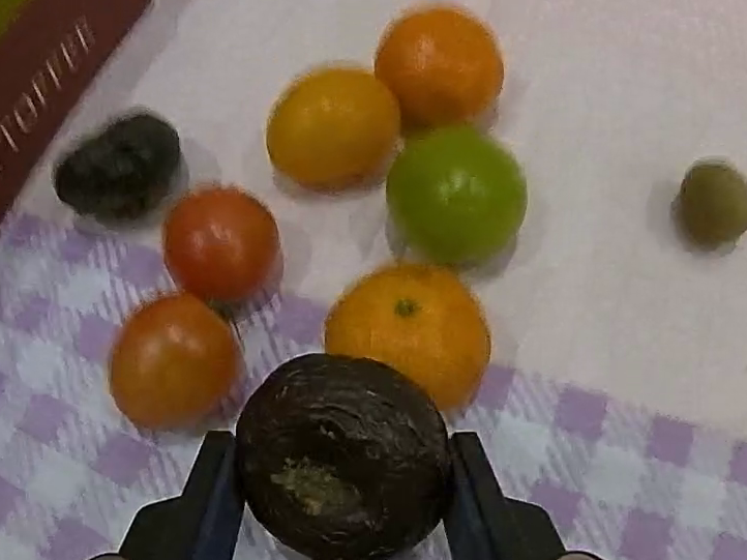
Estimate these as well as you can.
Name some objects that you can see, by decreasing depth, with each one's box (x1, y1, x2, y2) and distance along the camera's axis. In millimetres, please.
- dark wrinkled avocado: [54, 112, 182, 222]; 167 mm
- red tomato: [162, 186, 280, 303]; 153 mm
- green lime: [386, 124, 528, 264]; 150 mm
- red tomato: [109, 293, 240, 429]; 138 mm

